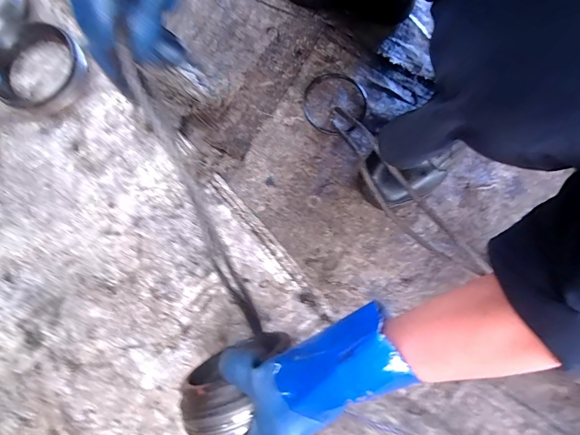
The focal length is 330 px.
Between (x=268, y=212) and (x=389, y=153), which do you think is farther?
(x=268, y=212)

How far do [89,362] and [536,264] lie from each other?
564 millimetres

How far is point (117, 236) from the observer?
525 millimetres

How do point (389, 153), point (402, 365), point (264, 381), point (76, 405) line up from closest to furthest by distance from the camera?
point (402, 365), point (264, 381), point (389, 153), point (76, 405)

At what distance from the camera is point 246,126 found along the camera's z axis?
55.4 centimetres

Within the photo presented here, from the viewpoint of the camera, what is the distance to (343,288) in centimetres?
51.3

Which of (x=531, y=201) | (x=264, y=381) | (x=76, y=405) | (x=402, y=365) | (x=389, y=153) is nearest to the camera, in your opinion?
(x=402, y=365)

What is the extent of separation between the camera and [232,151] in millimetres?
547

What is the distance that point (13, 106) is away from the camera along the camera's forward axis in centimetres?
53.1

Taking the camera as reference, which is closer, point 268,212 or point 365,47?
point 268,212

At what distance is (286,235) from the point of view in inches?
20.88

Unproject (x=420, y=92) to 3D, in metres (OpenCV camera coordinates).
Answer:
(0.225, -0.216, 0.568)

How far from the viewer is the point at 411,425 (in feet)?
1.542

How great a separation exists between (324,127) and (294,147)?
6.3 centimetres

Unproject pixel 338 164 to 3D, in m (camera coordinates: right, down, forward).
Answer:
(0.082, -0.089, 0.550)

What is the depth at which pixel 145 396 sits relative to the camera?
47.7 cm

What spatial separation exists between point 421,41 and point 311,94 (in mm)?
223

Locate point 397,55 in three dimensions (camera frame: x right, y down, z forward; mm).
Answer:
(191, -288, 582)

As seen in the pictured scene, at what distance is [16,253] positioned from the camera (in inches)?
20.18

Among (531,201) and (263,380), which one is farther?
(531,201)

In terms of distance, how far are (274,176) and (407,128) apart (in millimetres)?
232

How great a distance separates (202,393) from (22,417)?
33.3 centimetres

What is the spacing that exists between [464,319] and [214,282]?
0.357m
